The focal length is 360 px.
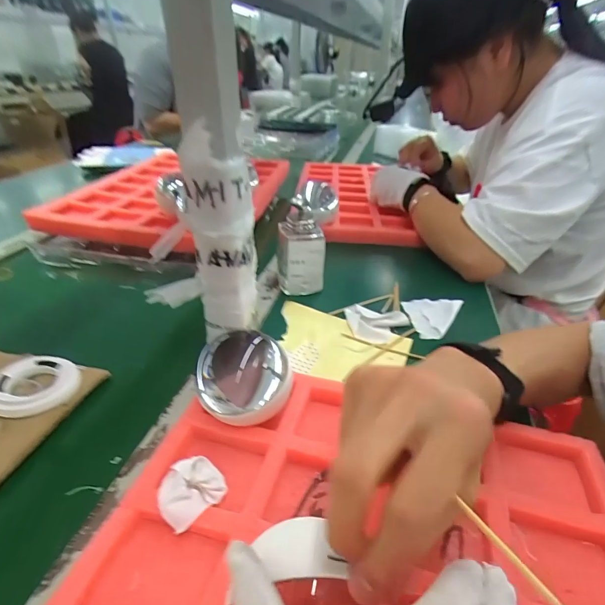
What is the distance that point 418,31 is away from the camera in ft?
2.203

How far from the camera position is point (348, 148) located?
1546mm

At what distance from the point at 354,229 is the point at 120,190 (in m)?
0.484

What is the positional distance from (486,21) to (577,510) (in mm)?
887

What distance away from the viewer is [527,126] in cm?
54.8

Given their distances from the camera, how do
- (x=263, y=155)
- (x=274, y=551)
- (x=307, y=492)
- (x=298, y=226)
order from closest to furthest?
(x=274, y=551), (x=307, y=492), (x=298, y=226), (x=263, y=155)

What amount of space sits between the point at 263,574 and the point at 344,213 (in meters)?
0.686

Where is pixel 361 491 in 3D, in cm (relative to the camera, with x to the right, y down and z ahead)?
(2.2, 7.1, 12.8)

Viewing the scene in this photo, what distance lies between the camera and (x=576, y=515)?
0.224m

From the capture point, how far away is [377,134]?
136.6 cm

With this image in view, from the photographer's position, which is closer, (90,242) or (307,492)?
(307,492)

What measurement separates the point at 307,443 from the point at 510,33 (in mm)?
695

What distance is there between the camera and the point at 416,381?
157 mm

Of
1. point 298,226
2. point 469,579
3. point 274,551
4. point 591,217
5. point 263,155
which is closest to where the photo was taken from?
point 469,579

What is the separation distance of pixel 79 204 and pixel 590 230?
2.853ft

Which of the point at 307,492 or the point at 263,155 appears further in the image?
the point at 263,155

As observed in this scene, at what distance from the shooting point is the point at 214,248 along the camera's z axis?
352 mm

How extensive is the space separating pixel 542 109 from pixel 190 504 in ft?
2.176

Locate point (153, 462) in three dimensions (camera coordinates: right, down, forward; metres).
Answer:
(-0.107, 0.117, 0.256)

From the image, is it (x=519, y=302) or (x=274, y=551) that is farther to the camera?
(x=519, y=302)

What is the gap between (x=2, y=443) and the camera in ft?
0.972

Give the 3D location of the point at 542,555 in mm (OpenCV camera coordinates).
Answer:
(156, 165, 212)

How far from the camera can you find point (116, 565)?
203 mm
